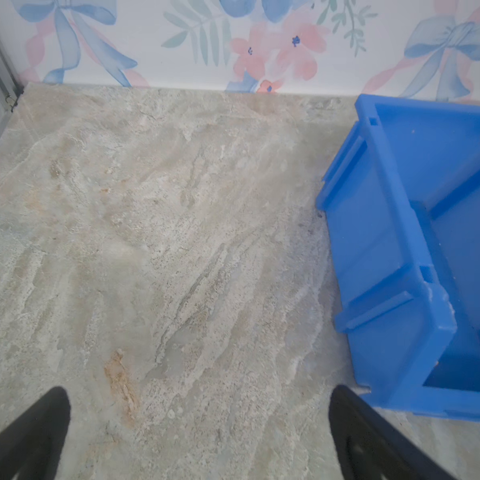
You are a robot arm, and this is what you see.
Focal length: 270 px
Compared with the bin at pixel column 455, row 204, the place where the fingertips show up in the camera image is lower.
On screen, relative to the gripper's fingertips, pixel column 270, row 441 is lower.
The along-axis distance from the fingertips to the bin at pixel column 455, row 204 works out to 8 inches.
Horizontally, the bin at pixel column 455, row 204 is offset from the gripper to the right.
